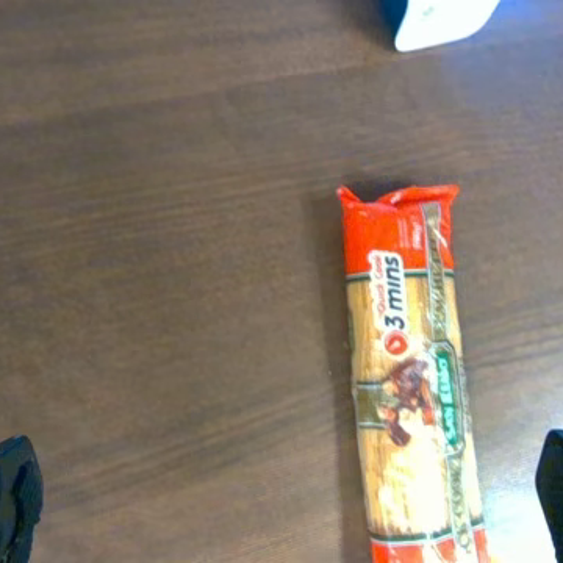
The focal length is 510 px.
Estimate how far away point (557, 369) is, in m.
0.42
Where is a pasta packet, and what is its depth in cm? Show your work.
Pixel: (410, 396)
Endpoints: (352, 380), (464, 371)
Size in the image = √((464 - 352)² + (380 - 371)²) = 112 px
Physical size ≈ 8.1 cm
Distance = focal length × physical size / size in the image = 510 × 8.1 / 112 = 36.9 cm
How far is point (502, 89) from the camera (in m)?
0.45
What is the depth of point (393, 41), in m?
0.43
